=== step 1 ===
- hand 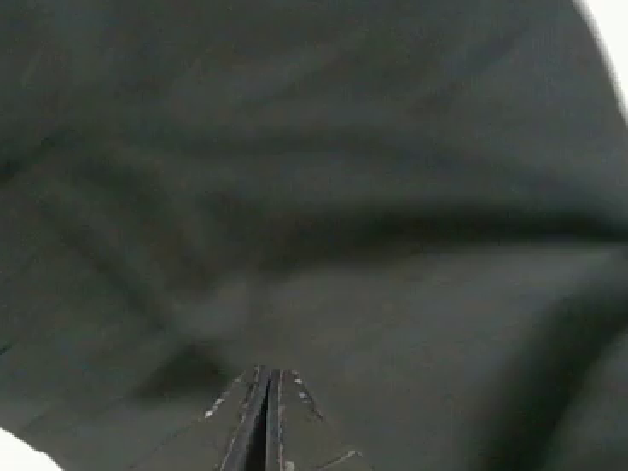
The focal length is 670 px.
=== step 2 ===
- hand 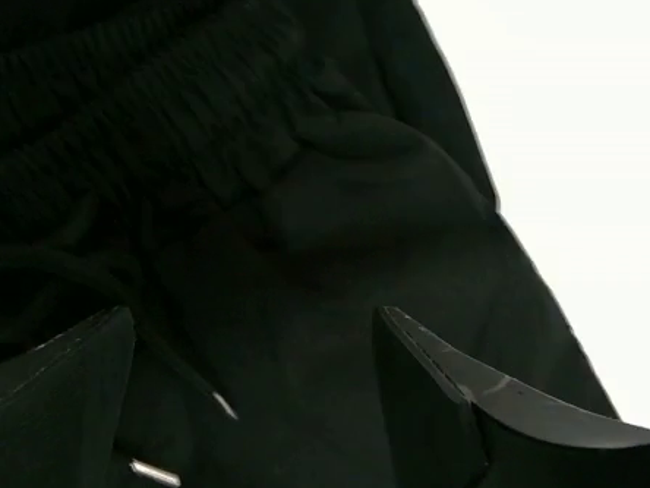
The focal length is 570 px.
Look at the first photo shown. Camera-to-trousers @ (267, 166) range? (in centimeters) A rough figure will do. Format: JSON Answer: {"answer_cm": 20}
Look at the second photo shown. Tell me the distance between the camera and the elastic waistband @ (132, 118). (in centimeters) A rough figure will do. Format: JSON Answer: {"answer_cm": 17}
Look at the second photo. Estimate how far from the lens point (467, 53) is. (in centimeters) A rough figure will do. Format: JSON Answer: {"answer_cm": 24}
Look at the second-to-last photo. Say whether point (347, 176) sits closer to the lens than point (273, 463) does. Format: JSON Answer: {"answer": false}
